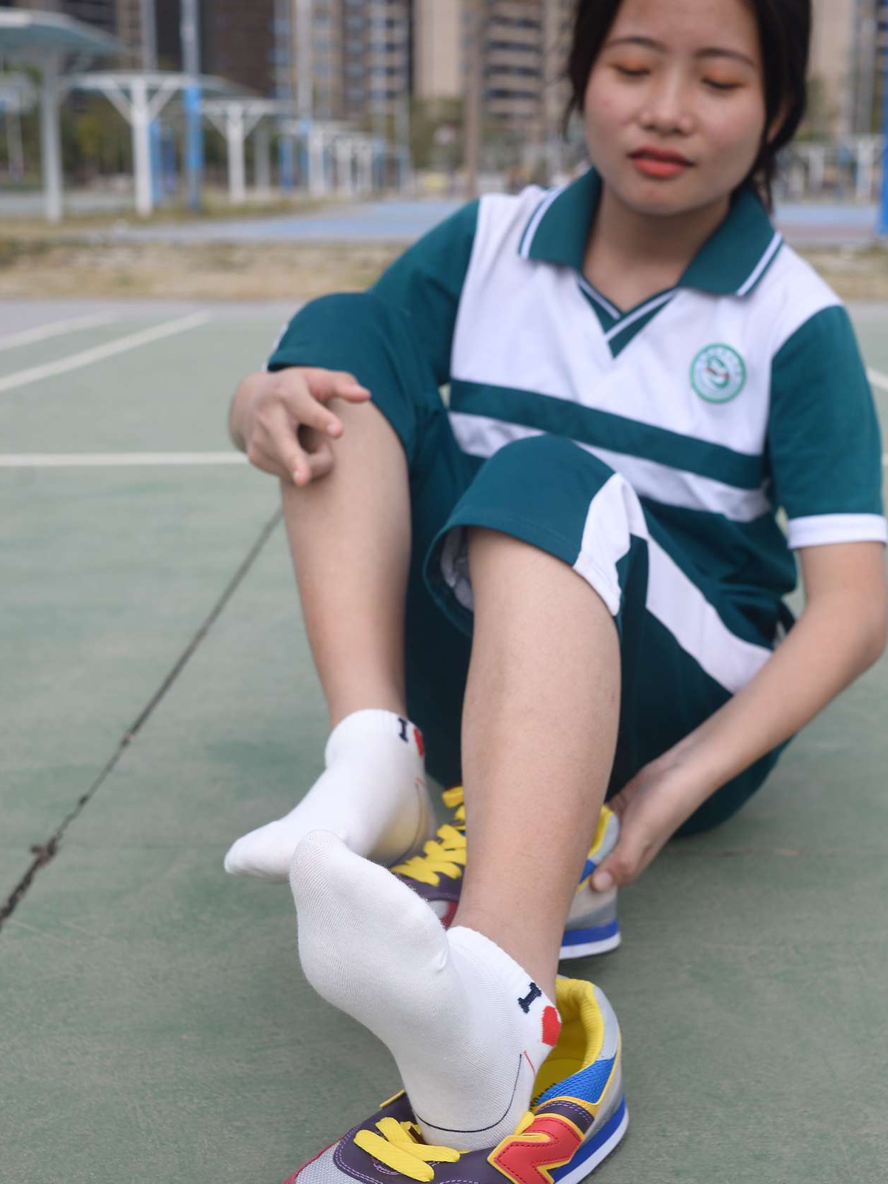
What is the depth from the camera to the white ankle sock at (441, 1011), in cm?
87.2
